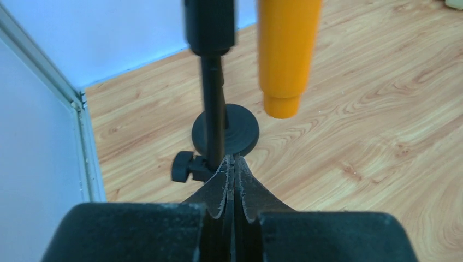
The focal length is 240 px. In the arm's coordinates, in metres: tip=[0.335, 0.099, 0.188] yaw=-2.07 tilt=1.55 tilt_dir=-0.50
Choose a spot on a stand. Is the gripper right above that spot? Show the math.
Stand: pixel (230, 118)
Spot straight below the gripper: (253, 236)
Offset right in the picture ≈ -0.026 m
Offset up in the picture ≈ 0.178 m
Picture right, in the arm's axes = (cos(yaw), sin(yaw)) = (cos(-2.07), sin(-2.07)) = (-0.479, -0.878)
Picture up, in the arm's axes = (-sin(yaw), cos(yaw)) = (0.878, -0.479)
Move = offset right * picture right + offset up * picture up = -0.026 * (-0.479, -0.878) + 0.178 * (0.878, -0.479) = (0.169, -0.062) m
Goal = tip + move = (0.335, 0.099) + (0.169, -0.062) = (0.504, 0.037) m
Distance to move = sqrt(0.169^2 + (-0.062)^2) = 0.180 m
Lined up (within 0.02 m)? 0.180 >= 0.02, so no
